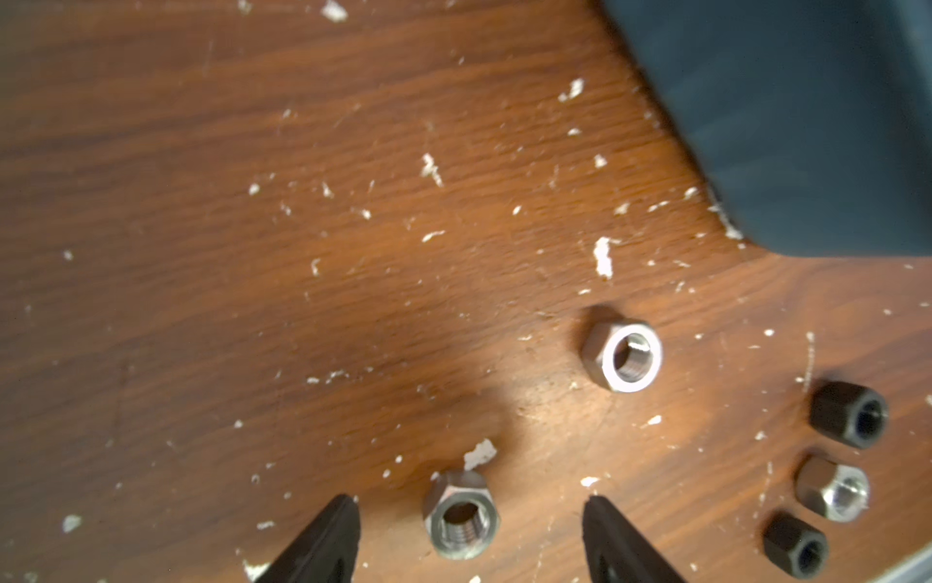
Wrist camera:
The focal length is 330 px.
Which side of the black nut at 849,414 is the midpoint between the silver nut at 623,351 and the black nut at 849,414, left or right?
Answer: left
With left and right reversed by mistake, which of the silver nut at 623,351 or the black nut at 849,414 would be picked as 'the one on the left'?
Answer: the black nut
